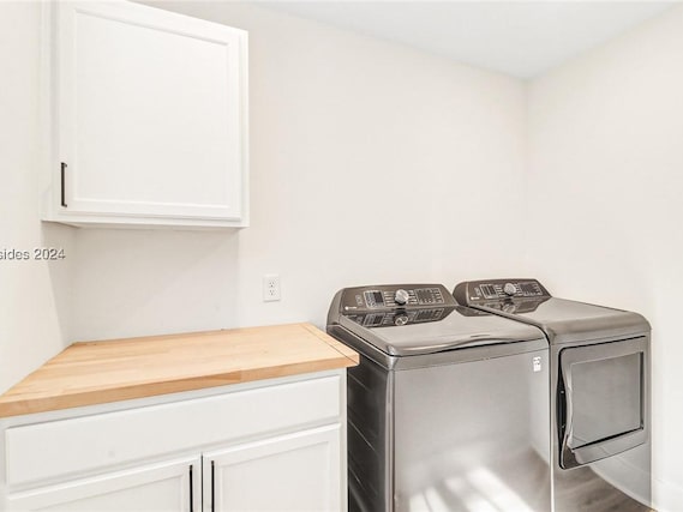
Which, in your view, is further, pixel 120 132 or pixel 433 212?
pixel 433 212

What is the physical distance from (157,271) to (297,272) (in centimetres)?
62

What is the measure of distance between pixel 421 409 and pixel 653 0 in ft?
6.91

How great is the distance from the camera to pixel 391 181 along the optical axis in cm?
203

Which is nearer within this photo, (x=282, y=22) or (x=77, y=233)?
(x=77, y=233)

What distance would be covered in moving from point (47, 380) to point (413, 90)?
6.87 feet

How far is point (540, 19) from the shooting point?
5.81 feet

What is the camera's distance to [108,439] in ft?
3.22

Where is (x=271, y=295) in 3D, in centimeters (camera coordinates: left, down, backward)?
(34, 19, -177)

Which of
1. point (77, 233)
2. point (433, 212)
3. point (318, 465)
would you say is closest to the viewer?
point (318, 465)

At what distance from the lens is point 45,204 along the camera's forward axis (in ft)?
3.83

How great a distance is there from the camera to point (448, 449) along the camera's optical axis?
50.8 inches

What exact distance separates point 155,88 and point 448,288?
5.86 ft

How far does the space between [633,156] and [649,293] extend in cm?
71

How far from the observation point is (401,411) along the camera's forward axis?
1230mm

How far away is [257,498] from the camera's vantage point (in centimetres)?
113

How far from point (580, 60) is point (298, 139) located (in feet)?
5.73

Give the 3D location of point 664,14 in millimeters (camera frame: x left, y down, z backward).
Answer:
(-1556, -1161, -1662)

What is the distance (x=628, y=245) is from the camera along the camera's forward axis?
5.97ft

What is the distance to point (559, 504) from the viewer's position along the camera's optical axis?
57.6 inches

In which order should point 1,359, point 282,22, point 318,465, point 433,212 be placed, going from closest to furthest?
point 1,359, point 318,465, point 282,22, point 433,212

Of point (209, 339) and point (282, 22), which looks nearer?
point (209, 339)

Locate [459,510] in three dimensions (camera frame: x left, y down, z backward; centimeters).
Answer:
(-44, 94, -131)
